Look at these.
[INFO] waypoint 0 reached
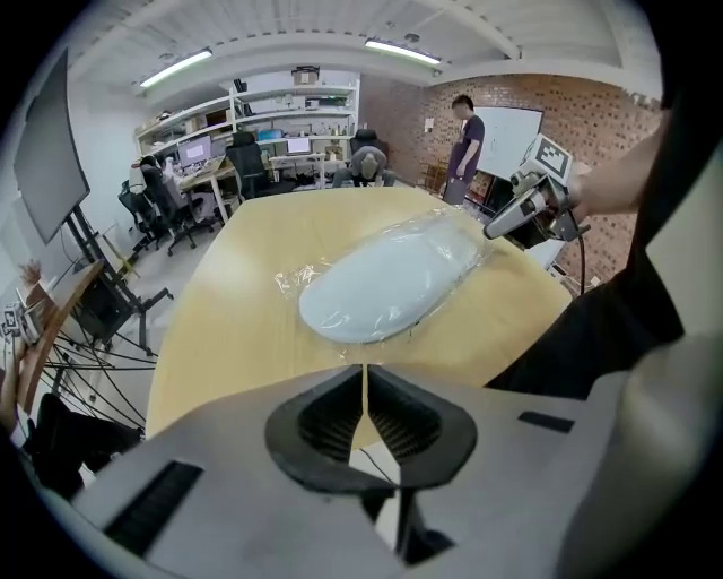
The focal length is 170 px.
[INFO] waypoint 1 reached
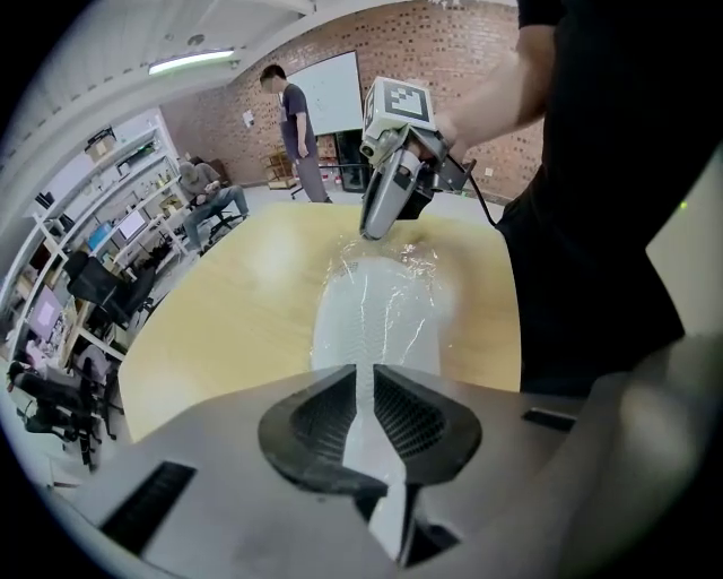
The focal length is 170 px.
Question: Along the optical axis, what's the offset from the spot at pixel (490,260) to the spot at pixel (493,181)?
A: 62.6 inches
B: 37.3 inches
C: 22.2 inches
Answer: A

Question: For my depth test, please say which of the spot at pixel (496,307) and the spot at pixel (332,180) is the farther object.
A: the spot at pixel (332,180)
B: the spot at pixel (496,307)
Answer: A

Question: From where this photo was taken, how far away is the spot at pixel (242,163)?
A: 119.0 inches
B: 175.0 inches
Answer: A

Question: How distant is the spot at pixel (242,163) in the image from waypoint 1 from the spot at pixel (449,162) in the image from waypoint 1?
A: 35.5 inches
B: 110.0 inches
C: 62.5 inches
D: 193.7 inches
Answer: D

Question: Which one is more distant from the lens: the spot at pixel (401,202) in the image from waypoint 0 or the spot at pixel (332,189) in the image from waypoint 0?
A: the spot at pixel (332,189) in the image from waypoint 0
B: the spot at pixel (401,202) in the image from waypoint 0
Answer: A

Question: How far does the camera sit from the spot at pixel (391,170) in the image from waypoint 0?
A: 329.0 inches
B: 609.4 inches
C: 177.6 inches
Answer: C

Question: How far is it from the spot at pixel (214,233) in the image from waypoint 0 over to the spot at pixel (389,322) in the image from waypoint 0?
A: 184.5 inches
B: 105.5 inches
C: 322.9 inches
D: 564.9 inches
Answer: B

